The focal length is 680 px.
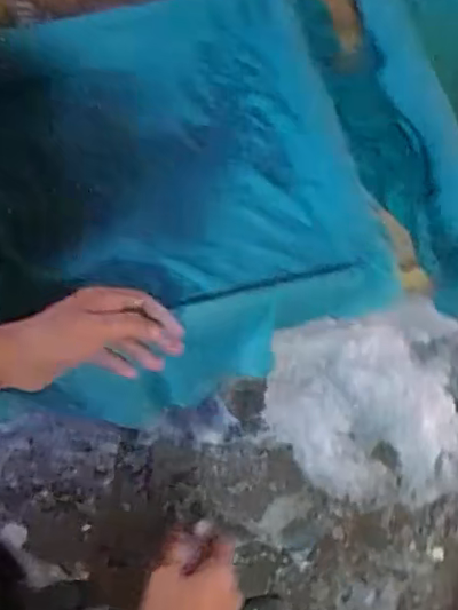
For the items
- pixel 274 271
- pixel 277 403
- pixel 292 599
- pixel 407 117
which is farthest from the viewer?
pixel 277 403

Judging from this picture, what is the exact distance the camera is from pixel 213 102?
97.1cm

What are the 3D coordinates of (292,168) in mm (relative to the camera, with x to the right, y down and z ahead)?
(88, -187, 950)

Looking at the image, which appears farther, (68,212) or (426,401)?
(426,401)

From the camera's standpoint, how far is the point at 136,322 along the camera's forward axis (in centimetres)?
55.0

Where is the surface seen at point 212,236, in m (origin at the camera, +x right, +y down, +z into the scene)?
(-0.022, -0.091, 0.917)

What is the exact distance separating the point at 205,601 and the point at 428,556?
101.2 cm

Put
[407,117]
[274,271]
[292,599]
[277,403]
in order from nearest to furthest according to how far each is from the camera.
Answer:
1. [274,271]
2. [407,117]
3. [292,599]
4. [277,403]

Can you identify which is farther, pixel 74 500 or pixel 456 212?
pixel 74 500

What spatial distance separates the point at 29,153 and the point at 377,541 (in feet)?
3.304

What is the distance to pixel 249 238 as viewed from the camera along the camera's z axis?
908 millimetres

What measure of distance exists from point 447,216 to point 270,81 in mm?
307

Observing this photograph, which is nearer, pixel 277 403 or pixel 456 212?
pixel 456 212

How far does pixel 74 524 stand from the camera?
1426mm

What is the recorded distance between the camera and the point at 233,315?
817 millimetres

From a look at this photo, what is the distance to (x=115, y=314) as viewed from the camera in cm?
55.3

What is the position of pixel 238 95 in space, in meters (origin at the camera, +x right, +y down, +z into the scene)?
(0.014, -0.290, 0.965)

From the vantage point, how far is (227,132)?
96.9cm

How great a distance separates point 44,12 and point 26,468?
36.31 inches

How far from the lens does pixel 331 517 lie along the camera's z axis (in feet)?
4.658

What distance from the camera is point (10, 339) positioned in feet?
1.717

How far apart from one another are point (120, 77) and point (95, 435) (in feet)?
2.682

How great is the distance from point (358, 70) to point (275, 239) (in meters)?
0.311
